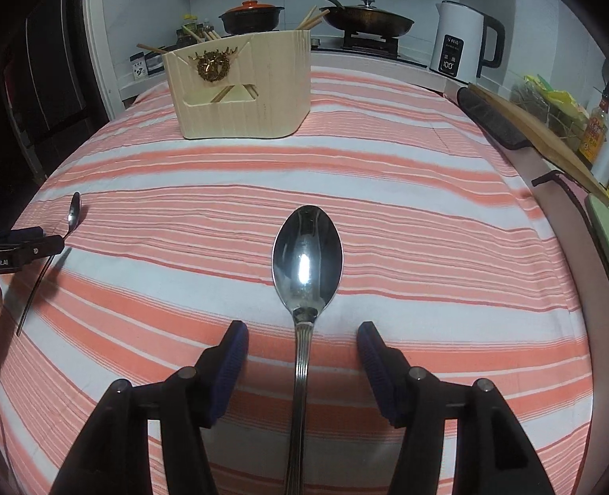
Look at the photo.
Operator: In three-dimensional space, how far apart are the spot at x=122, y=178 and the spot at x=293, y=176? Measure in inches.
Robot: 8.3 in
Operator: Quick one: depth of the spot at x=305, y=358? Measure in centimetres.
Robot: 11.0 cm
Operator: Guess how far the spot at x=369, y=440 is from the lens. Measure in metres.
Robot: 0.086 m
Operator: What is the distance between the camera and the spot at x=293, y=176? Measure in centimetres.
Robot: 20.3 cm
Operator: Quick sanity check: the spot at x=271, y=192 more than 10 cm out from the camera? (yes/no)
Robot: Yes
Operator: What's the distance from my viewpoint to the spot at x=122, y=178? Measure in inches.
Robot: 8.8 in
